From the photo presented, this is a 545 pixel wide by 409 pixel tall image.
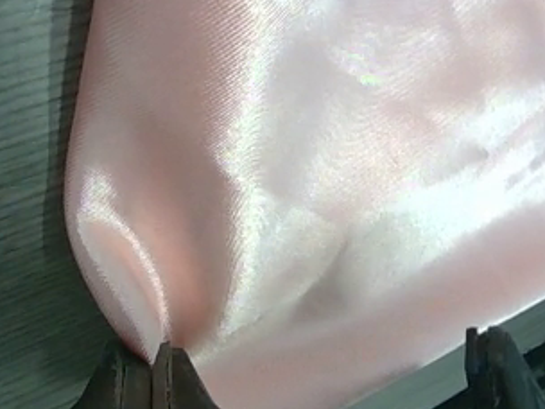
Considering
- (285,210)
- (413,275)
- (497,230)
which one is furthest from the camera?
(497,230)

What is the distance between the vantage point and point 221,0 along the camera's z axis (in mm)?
115

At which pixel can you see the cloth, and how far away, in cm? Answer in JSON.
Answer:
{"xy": [341, 101], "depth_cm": 15.4}

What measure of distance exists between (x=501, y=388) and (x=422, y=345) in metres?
0.08

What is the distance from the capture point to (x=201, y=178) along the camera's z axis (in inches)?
5.29

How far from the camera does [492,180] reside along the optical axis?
21.5 centimetres

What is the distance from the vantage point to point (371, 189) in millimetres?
179

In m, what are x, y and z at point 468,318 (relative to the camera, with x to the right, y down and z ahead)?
(0.064, 0.038, 0.244)

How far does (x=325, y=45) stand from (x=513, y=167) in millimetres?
99

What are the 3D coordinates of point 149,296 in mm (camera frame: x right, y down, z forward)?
(-25, 19, 142)

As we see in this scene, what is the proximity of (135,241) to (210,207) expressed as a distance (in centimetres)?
1.6

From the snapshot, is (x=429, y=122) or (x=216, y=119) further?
(x=429, y=122)

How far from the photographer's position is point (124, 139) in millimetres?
122

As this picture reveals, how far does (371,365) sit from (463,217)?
5.1 cm

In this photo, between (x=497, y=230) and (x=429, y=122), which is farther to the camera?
(x=497, y=230)

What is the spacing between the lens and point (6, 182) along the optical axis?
112 mm

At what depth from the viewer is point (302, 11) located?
13.0 centimetres

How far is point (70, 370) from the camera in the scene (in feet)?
0.51
